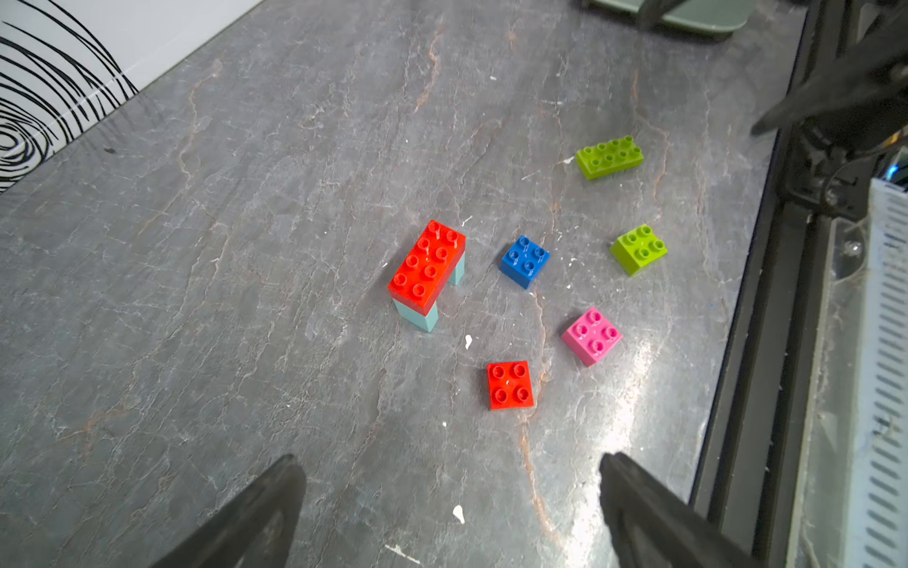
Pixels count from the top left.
Which way in the image should the light blue block located at (423,322) be dragged so it ends up nearer the small lime green brick located at (638,247), right or left?
right
If this photo were flipped vertically, top to bottom, would the light blue block located at (423,322) be on the right or left side of the small lime green brick located at (638,247)?
left
